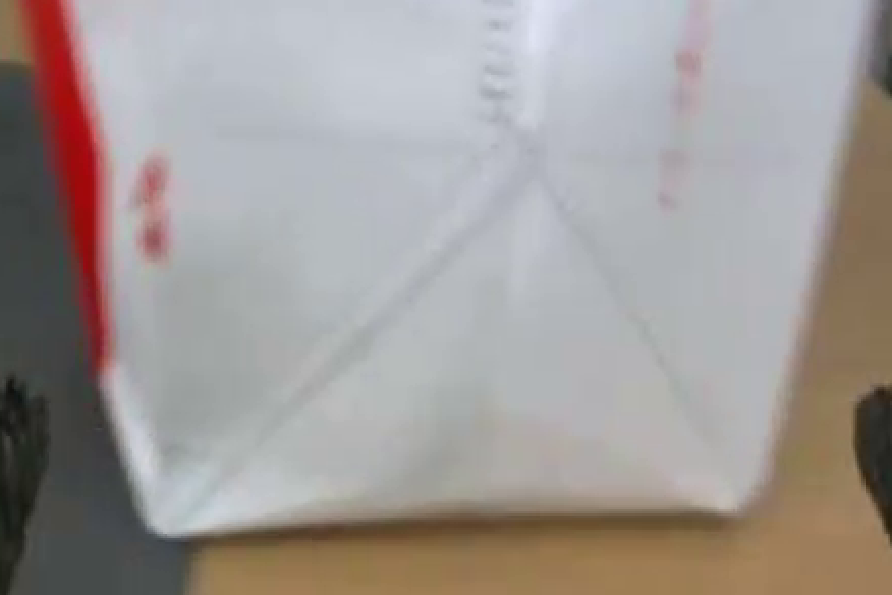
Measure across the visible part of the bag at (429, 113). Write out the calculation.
Physical size ≈ 23.4 cm
Edge pixels: (45, 113), (852, 113)
Size in the image = 852 - 45 = 807 px
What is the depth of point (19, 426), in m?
0.119
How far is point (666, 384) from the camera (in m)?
0.300
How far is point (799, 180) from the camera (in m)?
0.290
